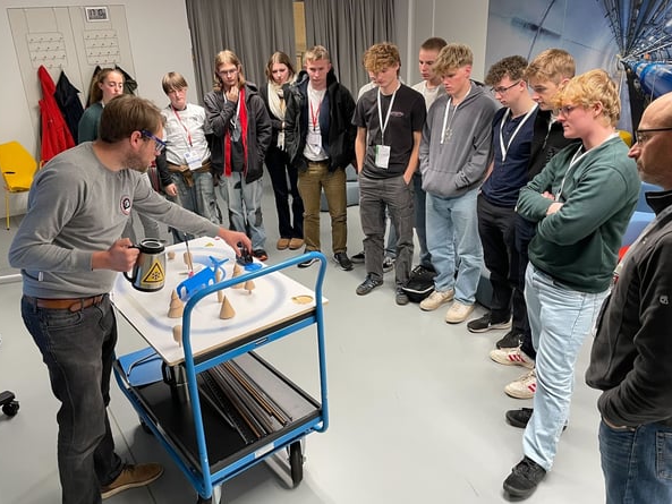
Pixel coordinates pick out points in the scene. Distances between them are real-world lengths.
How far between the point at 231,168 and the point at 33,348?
1.82 meters

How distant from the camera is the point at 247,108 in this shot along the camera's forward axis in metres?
3.91

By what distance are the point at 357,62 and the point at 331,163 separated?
3685mm

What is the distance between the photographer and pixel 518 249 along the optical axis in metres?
2.51

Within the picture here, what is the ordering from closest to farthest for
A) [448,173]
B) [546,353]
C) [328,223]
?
[546,353], [448,173], [328,223]

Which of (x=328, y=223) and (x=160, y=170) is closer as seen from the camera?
(x=160, y=170)

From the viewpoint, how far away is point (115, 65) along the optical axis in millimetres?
5623

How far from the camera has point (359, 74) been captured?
7.07 metres

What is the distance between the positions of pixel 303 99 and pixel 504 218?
1821 mm

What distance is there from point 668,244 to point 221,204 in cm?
524

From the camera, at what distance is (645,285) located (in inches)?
44.6

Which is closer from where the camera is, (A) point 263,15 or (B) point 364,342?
(B) point 364,342

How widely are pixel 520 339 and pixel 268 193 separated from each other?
4149mm

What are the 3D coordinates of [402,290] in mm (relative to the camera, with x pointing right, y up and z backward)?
(448, -259, -3540)

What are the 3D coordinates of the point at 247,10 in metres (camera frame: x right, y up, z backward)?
(-1.03, 2.80, -6.08)

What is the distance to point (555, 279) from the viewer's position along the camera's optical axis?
6.21 feet

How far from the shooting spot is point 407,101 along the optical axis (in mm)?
3268

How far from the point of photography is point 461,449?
2.26m

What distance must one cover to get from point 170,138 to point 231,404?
2.41 metres

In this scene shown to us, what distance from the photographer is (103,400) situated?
6.09 feet

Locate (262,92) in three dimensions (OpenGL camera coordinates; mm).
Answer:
(-593, 1286, -4221)

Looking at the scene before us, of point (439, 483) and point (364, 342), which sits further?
point (364, 342)

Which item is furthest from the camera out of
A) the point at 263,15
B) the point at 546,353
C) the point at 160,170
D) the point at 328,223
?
the point at 263,15
